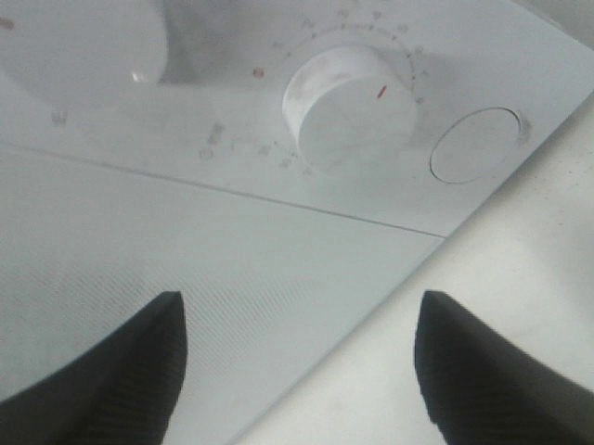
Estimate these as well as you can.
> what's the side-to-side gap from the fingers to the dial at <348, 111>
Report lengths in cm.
Estimate: 1.5 cm to the right.
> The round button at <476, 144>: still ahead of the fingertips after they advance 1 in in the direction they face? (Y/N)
Y
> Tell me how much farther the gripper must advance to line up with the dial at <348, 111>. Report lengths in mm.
About 27 mm.
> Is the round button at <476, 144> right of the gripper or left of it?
Right, that's it.
